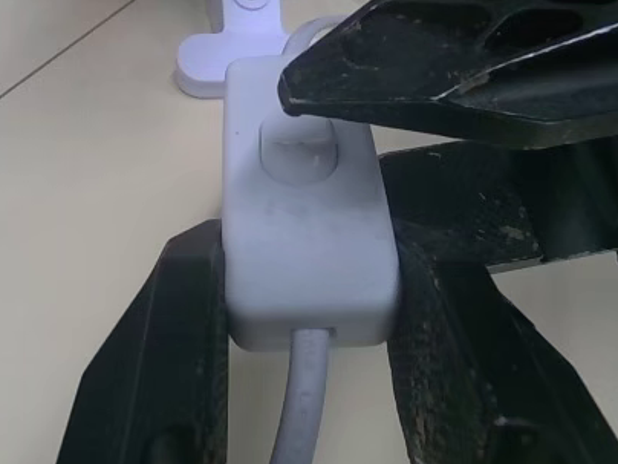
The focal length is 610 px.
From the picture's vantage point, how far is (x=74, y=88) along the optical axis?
26.6 cm

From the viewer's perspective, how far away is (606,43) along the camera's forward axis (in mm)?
68

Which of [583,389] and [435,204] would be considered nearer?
[583,389]

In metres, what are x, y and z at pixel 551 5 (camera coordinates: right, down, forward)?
(0.028, -0.027, 0.071)

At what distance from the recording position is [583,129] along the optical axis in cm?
7.1

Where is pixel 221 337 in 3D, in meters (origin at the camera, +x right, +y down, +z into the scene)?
(-0.011, 0.013, 0.076)

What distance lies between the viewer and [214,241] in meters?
0.09

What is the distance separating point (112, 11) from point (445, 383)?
301 millimetres

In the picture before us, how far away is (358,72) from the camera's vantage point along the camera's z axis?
84 millimetres

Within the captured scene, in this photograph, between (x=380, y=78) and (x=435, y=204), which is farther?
(x=435, y=204)

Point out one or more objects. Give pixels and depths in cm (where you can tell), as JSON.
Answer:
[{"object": "white switch", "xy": [306, 212], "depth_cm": 8.3}, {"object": "cord", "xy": [286, 458]}]

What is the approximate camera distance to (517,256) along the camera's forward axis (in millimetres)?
127

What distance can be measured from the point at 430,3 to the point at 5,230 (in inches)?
7.24

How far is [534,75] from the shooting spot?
71 mm

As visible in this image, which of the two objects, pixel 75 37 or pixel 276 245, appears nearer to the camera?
pixel 276 245

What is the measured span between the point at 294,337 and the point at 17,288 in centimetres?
14.7

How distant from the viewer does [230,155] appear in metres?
0.09
